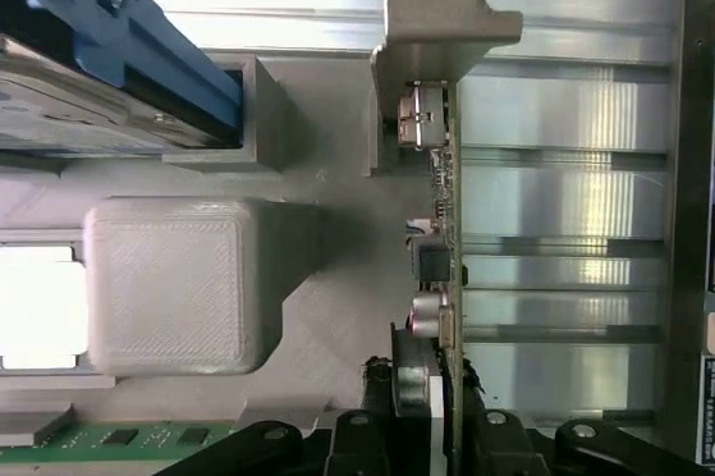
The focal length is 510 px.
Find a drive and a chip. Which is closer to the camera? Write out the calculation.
Drive: pixel (65, 108), depth ≈ 11.2 cm
Chip: pixel (27, 306), depth ≈ 19.8 cm
Comparison: 11.2 < 19.8
Answer: drive
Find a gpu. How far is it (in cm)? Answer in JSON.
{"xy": [449, 224], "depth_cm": 12.6}
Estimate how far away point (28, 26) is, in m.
0.074
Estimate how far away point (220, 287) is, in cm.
7.7
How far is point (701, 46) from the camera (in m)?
0.207
